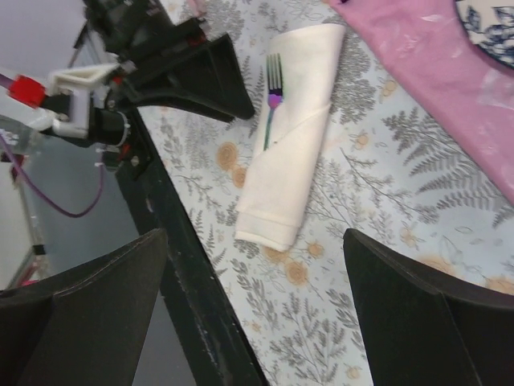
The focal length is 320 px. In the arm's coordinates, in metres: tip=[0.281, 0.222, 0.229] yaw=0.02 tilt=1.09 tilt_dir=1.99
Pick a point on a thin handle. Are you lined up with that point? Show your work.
Thin handle: pixel (271, 110)
Spot straight below the gripper: (381, 230)
Gap right in the image ≈ -0.117 m
Gap up in the image ≈ 0.143 m
Image right, in the arm's axes = (cos(yaw), sin(yaw)) = (cos(0.02), sin(0.02)) = (1.000, 0.020)
Image up, in the arm's axes = (-sin(yaw), cos(yaw)) = (-0.020, 1.000)
Move = gap right × image right + gap up × image up = -0.117 × (1.000, 0.020) + 0.143 × (-0.020, 1.000) = (-0.120, 0.141) m
Target = tip + move = (0.281, 0.222) + (-0.120, 0.141) = (0.161, 0.363) m
Distance to move = √((-0.120)² + 0.141²) = 0.185 m
Lined up (within 0.02 m)? 0.185 ≥ 0.02, so no
